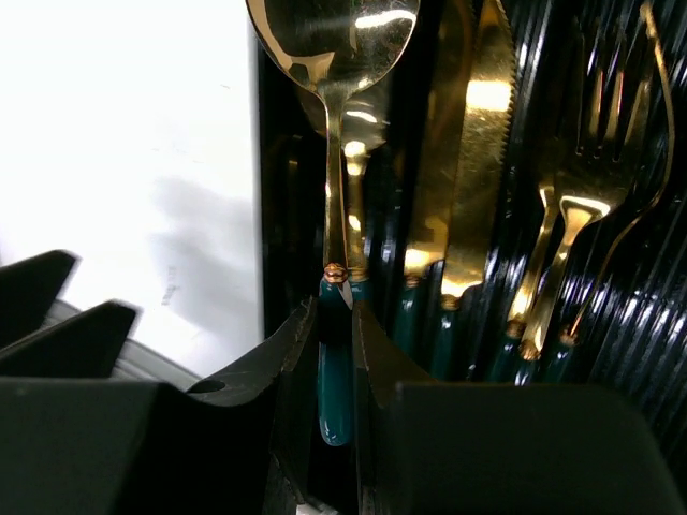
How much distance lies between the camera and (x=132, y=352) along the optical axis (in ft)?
1.16

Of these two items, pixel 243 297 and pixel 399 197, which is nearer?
pixel 399 197

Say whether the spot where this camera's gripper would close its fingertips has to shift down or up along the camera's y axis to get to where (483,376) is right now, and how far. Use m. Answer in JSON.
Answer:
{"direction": "down", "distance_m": 0.034}

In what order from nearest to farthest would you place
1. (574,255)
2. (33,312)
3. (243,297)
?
(574,255), (33,312), (243,297)

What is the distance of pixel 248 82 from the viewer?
0.20m

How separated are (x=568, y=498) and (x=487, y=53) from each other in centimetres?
14.3

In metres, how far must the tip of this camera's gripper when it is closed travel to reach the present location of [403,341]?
0.06

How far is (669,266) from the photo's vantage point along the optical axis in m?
0.14

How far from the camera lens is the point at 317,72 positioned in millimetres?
113

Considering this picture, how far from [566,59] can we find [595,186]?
0.04 meters

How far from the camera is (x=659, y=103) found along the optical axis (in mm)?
123

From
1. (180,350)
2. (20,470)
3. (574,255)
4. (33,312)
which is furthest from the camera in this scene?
(180,350)

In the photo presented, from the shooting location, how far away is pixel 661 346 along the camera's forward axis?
0.15 meters

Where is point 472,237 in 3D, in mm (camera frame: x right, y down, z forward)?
(47, -7, 166)

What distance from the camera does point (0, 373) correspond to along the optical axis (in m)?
0.13

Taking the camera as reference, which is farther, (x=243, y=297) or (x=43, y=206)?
(x=43, y=206)

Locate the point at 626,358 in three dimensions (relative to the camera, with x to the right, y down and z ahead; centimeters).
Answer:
(10.1, 3.9, 15.4)

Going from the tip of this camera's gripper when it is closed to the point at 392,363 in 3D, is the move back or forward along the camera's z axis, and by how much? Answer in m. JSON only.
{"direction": "back", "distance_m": 0.062}

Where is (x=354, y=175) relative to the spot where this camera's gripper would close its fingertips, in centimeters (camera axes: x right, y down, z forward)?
(0.6, -5.0, 1.7)

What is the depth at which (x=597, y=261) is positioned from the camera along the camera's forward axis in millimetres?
146

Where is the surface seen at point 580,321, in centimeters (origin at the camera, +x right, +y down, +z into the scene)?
(8.3, 2.4, 15.2)

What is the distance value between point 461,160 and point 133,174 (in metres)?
0.22

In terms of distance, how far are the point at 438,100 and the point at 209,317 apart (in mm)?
210

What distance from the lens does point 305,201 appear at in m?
0.18

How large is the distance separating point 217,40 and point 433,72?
0.12 m
